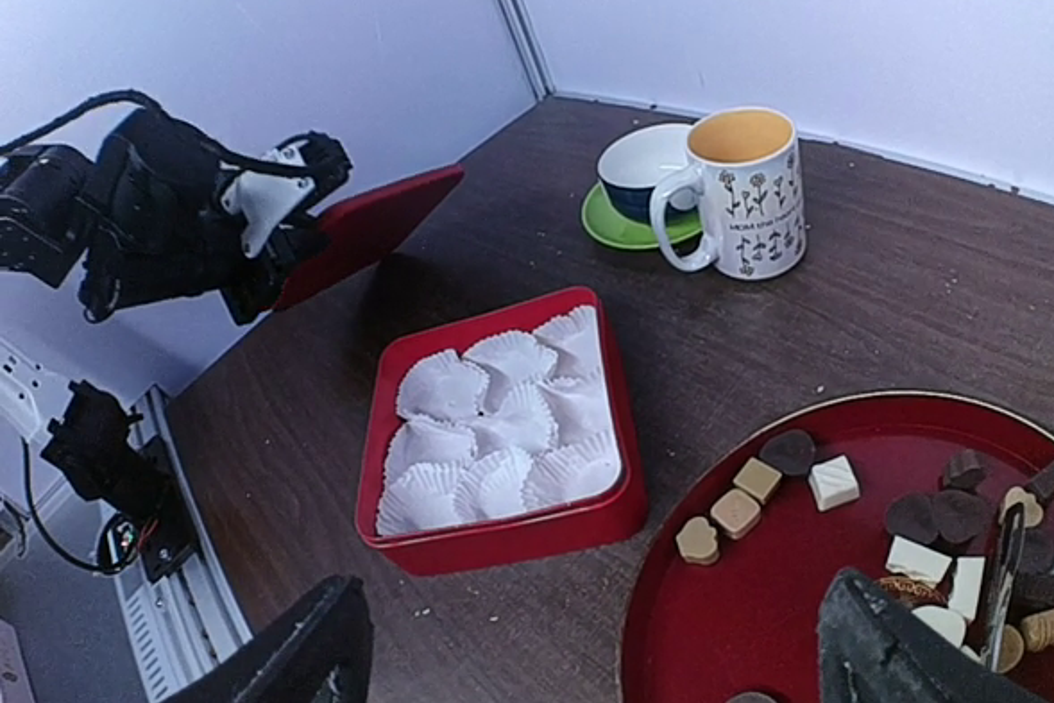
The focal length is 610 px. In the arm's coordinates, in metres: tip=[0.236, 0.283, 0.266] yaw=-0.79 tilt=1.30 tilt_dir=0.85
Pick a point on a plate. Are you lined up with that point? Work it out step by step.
Plate: at (698, 650)
Spot straight below the gripper: below the image
Gap right in the image ≈ -0.009 m
Gap up in the image ≈ 0.061 m
Image right, in the arm's axes = (cos(yaw), sin(yaw)) = (cos(-0.79), sin(-0.79)) = (0.704, -0.710)
Image up, in the arm's axes = (-sin(yaw), cos(yaw)) = (0.710, 0.704)
Move = gap right × image right + gap up × image up = -0.009 × (0.704, -0.710) + 0.061 × (0.710, 0.704) = (0.037, 0.049) m
Target = tip + move = (0.236, 0.283) + (0.037, 0.049) = (0.273, 0.332) m
Length of the move = √(0.037² + 0.049²) = 0.061 m
Lined up (within 0.02 m)? 0.061 ≥ 0.02, so no
